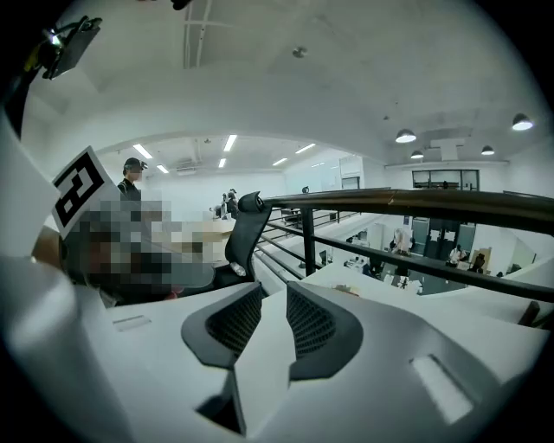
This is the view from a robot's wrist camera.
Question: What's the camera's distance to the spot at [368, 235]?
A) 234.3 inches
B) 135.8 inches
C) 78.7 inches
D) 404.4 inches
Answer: A) 234.3 inches

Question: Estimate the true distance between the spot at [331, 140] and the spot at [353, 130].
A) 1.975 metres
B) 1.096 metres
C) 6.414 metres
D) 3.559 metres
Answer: B) 1.096 metres

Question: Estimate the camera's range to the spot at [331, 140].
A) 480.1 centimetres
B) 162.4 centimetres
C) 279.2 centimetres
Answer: C) 279.2 centimetres

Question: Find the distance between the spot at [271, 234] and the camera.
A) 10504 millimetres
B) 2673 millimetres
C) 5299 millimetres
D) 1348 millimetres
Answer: B) 2673 millimetres

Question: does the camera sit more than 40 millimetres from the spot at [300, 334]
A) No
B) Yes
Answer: B) Yes

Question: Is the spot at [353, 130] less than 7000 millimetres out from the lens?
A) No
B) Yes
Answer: B) Yes

